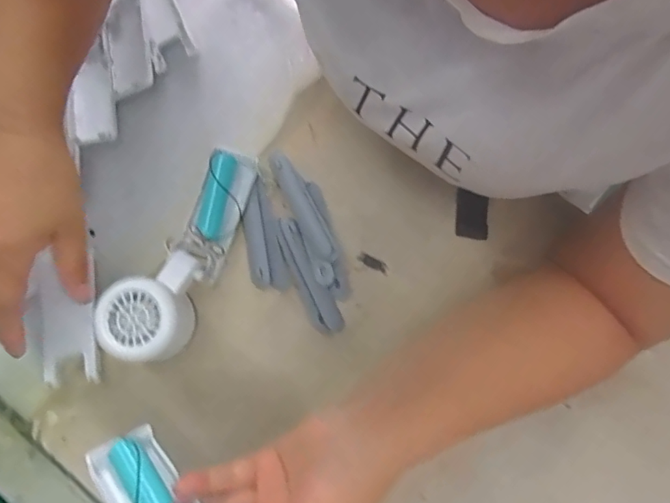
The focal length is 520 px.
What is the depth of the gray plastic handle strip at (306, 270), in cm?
40.9
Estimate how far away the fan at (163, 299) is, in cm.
38.6
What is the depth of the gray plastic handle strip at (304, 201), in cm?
41.6
